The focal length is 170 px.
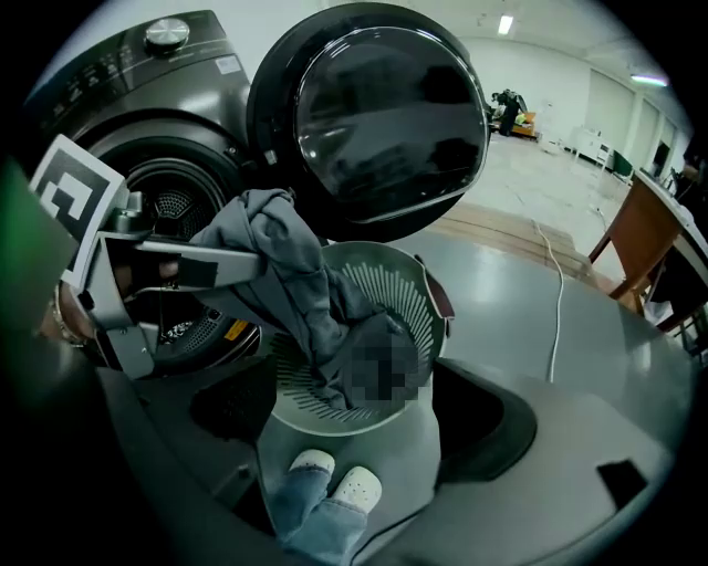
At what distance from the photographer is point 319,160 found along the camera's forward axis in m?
0.200

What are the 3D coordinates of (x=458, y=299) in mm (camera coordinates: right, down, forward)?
(337, 62, 481)

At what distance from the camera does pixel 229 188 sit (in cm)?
22.9

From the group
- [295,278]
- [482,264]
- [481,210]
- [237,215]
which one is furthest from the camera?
[481,210]

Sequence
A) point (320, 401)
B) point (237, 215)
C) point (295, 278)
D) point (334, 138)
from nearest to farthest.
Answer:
point (237, 215) < point (295, 278) < point (334, 138) < point (320, 401)

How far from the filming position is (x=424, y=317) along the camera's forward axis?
312 mm

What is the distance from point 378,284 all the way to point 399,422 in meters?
0.365

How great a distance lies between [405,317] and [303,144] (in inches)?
17.32

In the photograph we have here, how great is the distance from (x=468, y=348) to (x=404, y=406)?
350 millimetres

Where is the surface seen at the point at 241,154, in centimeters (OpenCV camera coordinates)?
(-18.5, -20.8, 20.6)

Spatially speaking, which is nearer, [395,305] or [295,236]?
[295,236]

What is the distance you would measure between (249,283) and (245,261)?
2.8cm

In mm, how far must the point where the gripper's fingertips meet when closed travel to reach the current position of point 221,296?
121

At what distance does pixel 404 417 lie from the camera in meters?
0.345

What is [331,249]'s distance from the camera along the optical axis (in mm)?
351

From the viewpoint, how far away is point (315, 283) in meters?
0.170

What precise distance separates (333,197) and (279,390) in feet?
1.145

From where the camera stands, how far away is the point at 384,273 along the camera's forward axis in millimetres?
369

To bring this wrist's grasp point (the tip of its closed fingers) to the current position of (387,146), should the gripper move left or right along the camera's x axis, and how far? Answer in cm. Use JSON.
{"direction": "right", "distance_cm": 6.1}

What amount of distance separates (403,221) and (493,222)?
847 mm

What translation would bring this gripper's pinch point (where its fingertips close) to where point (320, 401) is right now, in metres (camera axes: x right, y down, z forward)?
(-0.063, 0.204, 0.194)

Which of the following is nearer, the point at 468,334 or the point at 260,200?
the point at 260,200

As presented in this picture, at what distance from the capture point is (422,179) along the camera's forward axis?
264 mm

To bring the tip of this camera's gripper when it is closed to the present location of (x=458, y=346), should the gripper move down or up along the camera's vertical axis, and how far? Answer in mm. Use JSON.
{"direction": "down", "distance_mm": 134}

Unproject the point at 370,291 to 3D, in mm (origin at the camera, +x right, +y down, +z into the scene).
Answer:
(47, 32, 464)

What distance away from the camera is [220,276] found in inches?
4.09
